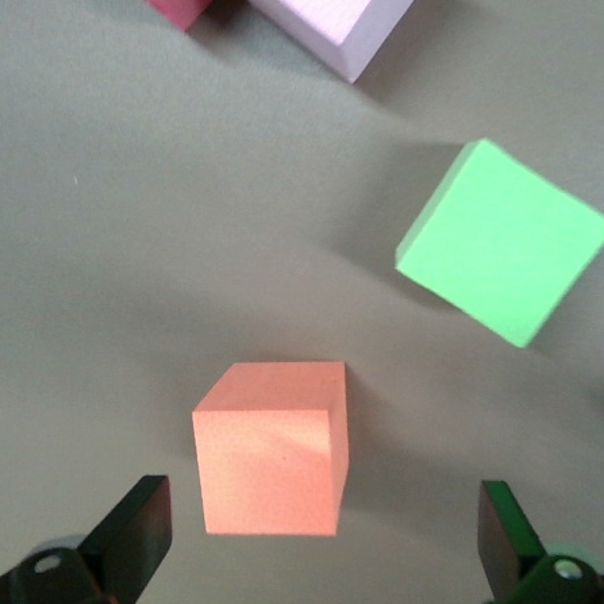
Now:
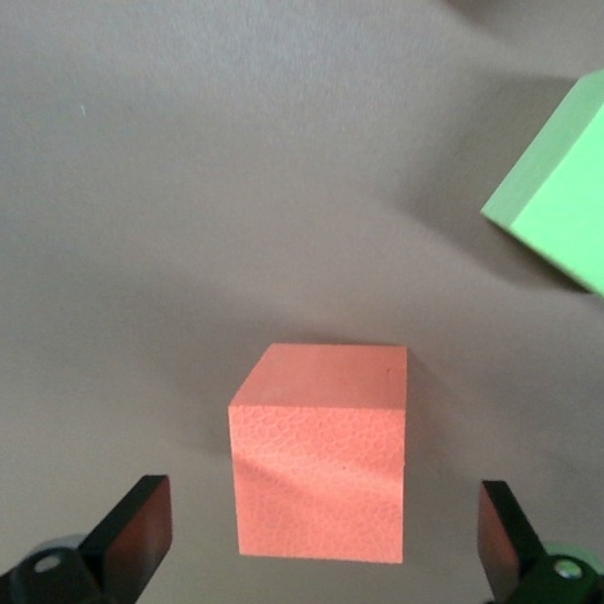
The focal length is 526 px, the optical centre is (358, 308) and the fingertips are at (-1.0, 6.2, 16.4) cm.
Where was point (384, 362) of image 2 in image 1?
[323, 375]
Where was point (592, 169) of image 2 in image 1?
[452, 224]
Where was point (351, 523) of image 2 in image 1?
[293, 504]
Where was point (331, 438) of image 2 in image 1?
[273, 435]
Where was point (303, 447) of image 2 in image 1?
[252, 443]
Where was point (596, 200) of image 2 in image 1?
[458, 246]
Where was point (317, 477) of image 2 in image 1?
[264, 466]
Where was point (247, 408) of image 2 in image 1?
[207, 413]
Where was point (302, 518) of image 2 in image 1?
[254, 501]
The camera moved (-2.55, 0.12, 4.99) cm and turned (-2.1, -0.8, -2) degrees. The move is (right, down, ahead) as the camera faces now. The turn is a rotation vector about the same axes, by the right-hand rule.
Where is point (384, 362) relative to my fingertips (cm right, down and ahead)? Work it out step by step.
In image 1: (323, 375)
Lens distortion: small
Without the rotation = (323, 375) rotated by (2.1, 0.8, 2) degrees = (329, 354)
Shift in x = 329 - 384 = -55 px
Pixels from centre = 329 - 358 = -29 px
Depth = (focal length * move right - pixels from centre * move ahead) / shift = (526 * (-2.55) - (-29) * 4.99) / (-55) = (-1341.3 - (-144.71)) / (-55) = -1196.59 / (-55) = 21.8 cm
Right of the camera = (x - centre x) * depth / focal length = (384 - 358) * 21.8 / 526 = 1.1 cm
Down from the camera = (y - centre y) * depth / focal length = (362 - 308) * 21.8 / 526 = 2.2 cm
Offset = (right, down, depth) - fingertips = (1.1, 2.2, 21.8) - (-1.0, 6.2, 16.4) = (2.1, -4.0, 5.4) cm
Between the fingers? no
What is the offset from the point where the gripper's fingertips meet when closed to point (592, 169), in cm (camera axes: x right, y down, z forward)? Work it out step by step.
In image 1: (452, 224)
Lens distortion: small
Without the rotation = (452, 224) rotated by (2.1, 0.8, 2) degrees = (463, 207)
Shift in x = 463 - 592 = -129 px
Pixels from centre = 463 - 358 = 105 px
Depth = (focal length * move right - pixels from centre * move ahead) / shift = (526 * (-2.55) - 105 * 4.99) / (-129) = (-1341.3 - 523.95) / (-129) = -1865.25 / (-129) = 14.5 cm
Right of the camera = (x - centre x) * depth / focal length = (592 - 358) * 14.5 / 526 = 6.5 cm
Down from the camera = (y - centre y) * depth / focal length = (169 - 308) * 14.5 / 526 = -3.8 cm
Offset = (right, down, depth) - fingertips = (6.5, -3.8, 14.5) - (-1.0, 6.2, 16.4) = (7.5, -10.0, -1.9) cm
Between the fingers? no
